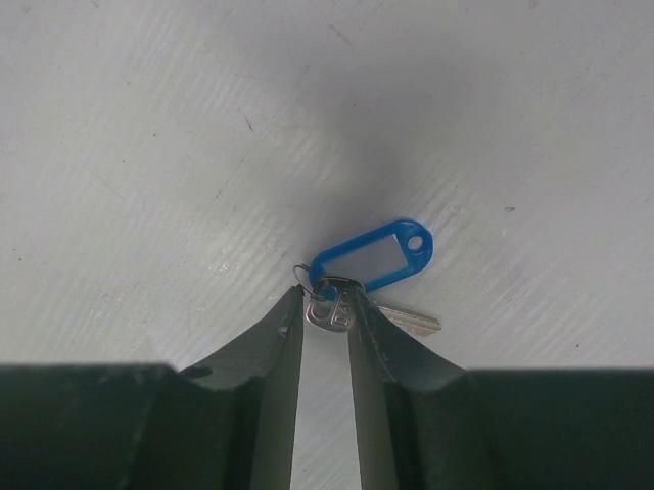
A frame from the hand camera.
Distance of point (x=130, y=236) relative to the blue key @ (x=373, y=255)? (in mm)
95
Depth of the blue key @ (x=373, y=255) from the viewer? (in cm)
15.1
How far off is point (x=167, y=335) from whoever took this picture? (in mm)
166
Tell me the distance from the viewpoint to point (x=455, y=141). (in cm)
13.9
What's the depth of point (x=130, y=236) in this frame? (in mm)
156
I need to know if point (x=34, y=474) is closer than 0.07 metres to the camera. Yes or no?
Yes.
